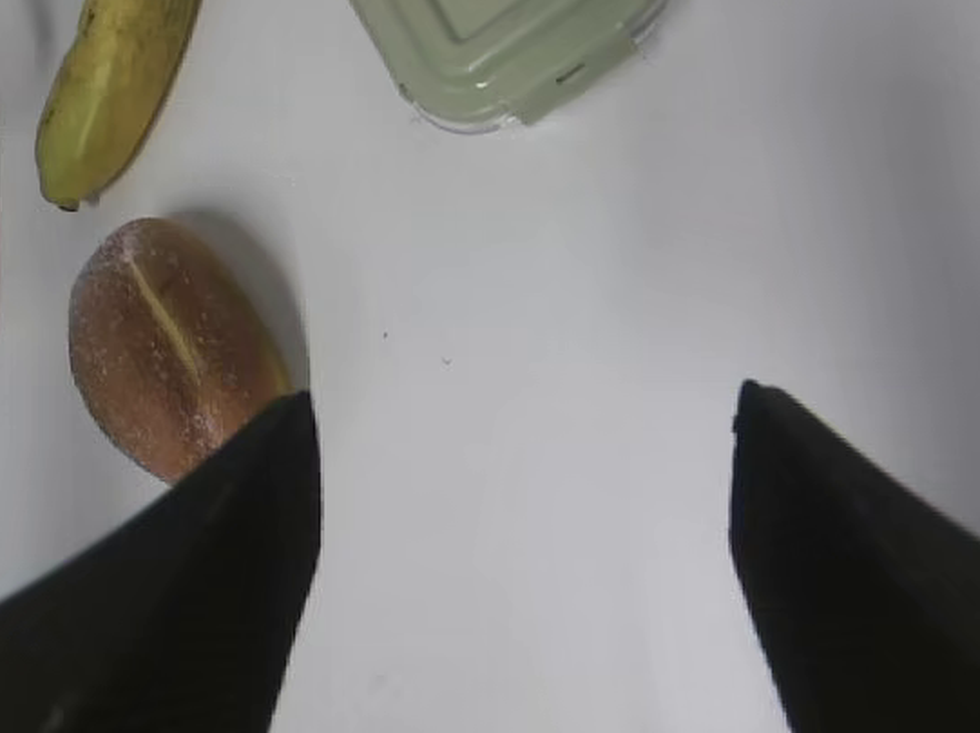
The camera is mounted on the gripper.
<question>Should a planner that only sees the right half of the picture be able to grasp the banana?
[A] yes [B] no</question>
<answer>B</answer>
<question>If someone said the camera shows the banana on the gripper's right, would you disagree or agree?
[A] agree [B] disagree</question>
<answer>B</answer>
